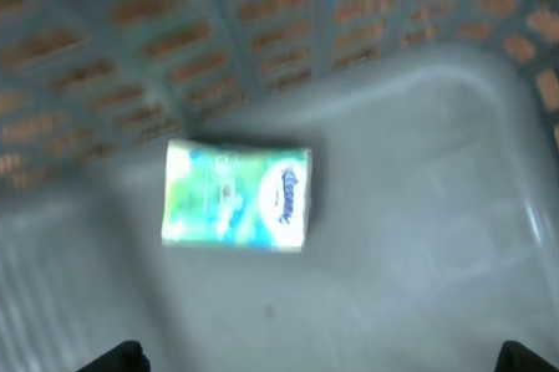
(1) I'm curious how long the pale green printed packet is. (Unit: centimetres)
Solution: 7.3 centimeters
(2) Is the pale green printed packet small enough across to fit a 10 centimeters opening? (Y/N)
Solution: Y
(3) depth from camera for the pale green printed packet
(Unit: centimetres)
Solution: 20.5 centimeters
